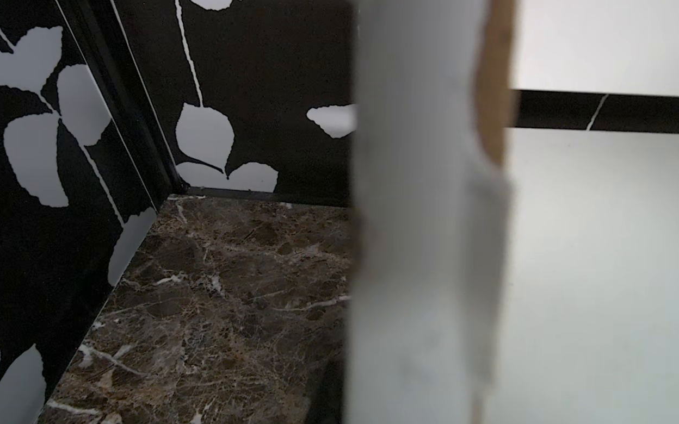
Operator: Check: the point at (303, 303) nearer than 0.98 m to camera?
[1] Yes
[2] No
Robot: 1
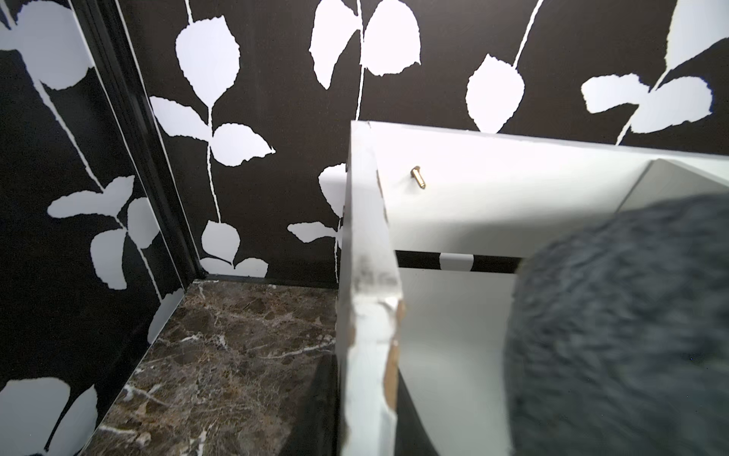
Operator: Check: the point at (113, 24) nearer than 0.2 m to camera?
[1] Yes
[2] No
Robot: 2
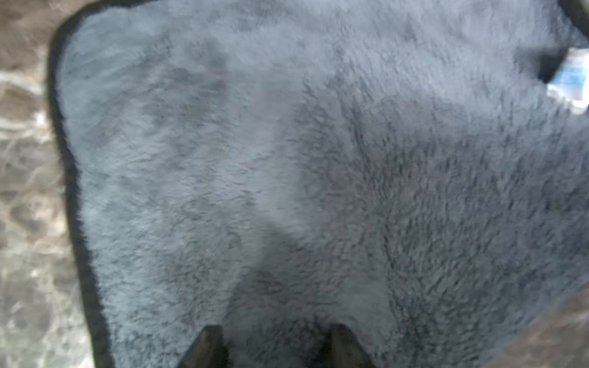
Operator: Check: the point at (538, 255) nearer than 0.099 m to camera?
[1] No
[2] Yes
Robot: 1
